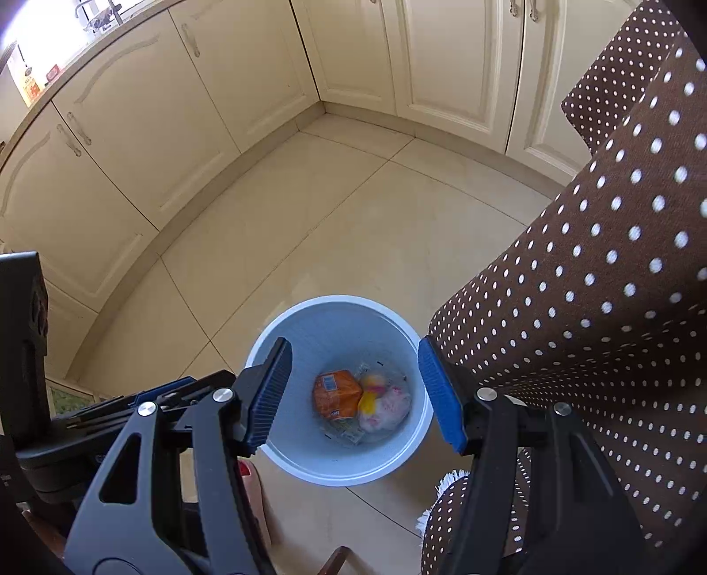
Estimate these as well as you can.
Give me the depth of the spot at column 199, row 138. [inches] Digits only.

29.0

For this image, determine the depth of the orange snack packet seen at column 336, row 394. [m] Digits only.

0.488

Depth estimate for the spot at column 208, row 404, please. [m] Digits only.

0.067

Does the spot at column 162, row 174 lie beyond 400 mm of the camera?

Yes.

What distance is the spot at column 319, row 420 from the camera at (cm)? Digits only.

47.0

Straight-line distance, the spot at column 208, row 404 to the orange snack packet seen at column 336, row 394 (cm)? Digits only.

46.3

